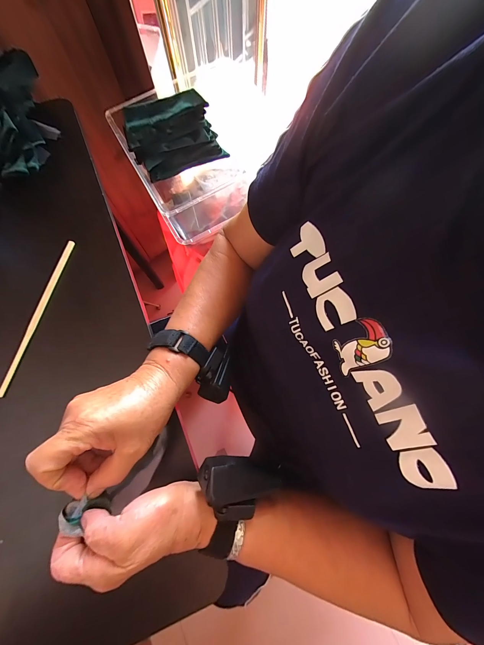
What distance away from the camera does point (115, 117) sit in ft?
1.75

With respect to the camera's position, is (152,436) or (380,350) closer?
(380,350)

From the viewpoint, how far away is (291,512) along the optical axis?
243 millimetres

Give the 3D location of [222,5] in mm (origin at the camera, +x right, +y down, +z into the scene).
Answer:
(-45, -719, 590)

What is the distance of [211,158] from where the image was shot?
66.3cm

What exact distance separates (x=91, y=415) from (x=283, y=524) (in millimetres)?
192

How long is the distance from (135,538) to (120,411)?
0.302 ft

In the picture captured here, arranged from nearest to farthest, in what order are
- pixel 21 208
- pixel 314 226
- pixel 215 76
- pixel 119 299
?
pixel 314 226, pixel 21 208, pixel 119 299, pixel 215 76

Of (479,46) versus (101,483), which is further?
(101,483)

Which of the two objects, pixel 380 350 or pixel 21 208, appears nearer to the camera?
pixel 380 350

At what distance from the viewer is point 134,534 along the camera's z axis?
0.19 metres

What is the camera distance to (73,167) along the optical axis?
0.44m

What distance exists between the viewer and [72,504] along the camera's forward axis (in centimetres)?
22.3

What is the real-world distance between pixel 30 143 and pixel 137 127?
0.746 ft

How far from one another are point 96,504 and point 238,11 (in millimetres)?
1040

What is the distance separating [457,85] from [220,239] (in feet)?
0.80

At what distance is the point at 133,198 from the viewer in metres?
0.86

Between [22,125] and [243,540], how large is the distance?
2.013 ft

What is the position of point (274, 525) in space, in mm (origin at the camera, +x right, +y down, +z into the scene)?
(29, 180, 230)

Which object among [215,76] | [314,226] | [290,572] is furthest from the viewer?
[215,76]

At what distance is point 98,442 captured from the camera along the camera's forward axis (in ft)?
0.68

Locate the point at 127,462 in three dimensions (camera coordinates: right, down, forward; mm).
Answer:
(-100, 122, 227)

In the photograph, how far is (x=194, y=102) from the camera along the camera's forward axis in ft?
1.86
